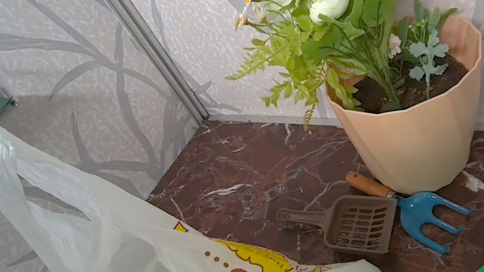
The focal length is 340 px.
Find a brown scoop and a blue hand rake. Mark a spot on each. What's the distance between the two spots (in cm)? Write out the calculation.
Brown scoop: at (354, 223), depth ≈ 53.0 cm
Blue hand rake: at (428, 214), depth ≈ 48.5 cm
Difference in the image plane ≈ 9.9 cm
Depth difference = 53.0 − 48.5 = 4.5 cm
Total distance = √(difference in the image plane² + depth difference²) = √(9.9² + 4.5²) = 10.9 cm
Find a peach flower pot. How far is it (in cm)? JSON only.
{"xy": [416, 146], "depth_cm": 42.6}
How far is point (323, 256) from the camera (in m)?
0.52
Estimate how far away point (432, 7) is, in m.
0.49
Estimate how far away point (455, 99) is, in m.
0.39
